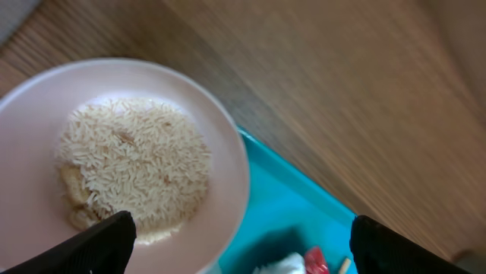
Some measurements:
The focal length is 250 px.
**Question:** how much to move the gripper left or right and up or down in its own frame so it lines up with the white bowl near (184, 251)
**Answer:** left: 3.5 cm and down: 5.4 cm

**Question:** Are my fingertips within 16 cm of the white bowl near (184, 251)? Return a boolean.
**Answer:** true

